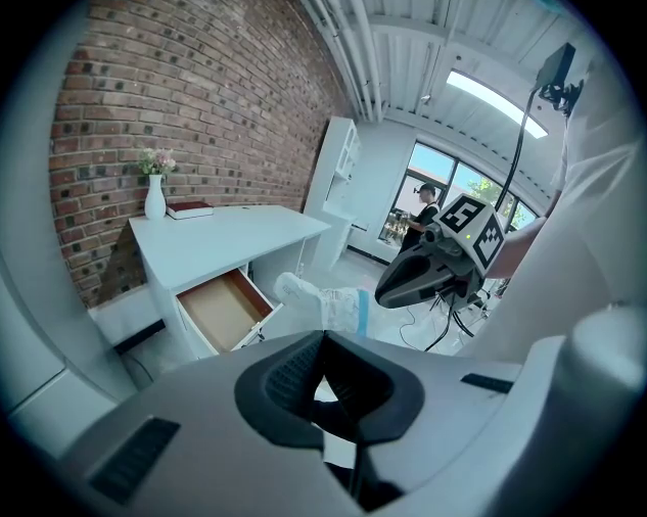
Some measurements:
From where the picture was taken, the spot at pixel (452, 167) is about 2.58 m away.
Of the spot at pixel (249, 151) and the spot at pixel (236, 261), the one sitting further away is the spot at pixel (249, 151).
Measured from the camera, the closer of the spot at pixel (184, 310) and the spot at pixel (265, 277) is the spot at pixel (184, 310).
As the crow flies, the spot at pixel (249, 151) to the spot at pixel (184, 310) is 1.16 m.
